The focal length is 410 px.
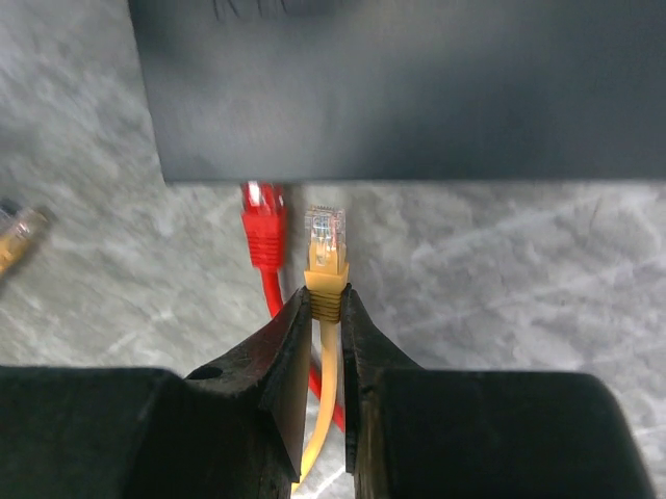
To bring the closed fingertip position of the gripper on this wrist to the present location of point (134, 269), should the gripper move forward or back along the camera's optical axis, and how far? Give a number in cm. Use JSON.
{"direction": "forward", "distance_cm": 2.2}

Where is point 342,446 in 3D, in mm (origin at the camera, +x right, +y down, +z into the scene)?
(1, 94, 192)

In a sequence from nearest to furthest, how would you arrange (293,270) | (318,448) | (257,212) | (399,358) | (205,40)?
1. (399,358)
2. (205,40)
3. (257,212)
4. (293,270)
5. (318,448)

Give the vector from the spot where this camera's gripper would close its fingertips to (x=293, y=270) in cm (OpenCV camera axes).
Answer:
(-1.3, -0.9, 1.0)

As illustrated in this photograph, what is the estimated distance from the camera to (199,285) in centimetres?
16.9

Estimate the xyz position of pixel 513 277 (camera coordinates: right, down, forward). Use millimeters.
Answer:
(62, 11, 146)

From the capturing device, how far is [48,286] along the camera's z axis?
0.183 meters

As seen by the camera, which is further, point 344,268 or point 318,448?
point 318,448

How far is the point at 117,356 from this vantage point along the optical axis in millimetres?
193

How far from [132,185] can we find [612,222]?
0.171 metres

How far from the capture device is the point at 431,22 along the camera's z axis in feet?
0.320

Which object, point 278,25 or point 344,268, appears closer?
point 278,25

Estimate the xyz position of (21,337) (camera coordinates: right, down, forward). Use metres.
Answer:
(-0.156, 0.044, 0.198)

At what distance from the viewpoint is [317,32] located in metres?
0.103

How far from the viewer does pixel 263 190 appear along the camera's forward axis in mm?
133

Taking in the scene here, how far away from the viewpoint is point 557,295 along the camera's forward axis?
0.146 metres

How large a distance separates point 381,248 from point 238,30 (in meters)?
0.083

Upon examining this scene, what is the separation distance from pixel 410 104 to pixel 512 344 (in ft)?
0.335

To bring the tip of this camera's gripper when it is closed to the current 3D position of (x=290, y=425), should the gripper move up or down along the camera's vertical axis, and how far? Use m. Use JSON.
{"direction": "down", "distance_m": 0.022}

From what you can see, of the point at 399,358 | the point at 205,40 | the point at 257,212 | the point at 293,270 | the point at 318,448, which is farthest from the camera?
the point at 318,448

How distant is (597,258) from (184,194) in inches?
5.86

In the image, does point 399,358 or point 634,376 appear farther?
point 634,376

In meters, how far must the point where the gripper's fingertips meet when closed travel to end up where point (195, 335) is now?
0.069

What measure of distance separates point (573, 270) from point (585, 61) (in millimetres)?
73

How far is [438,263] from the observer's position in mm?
148

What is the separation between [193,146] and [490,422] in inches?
4.51

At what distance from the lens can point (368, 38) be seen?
10.1 centimetres
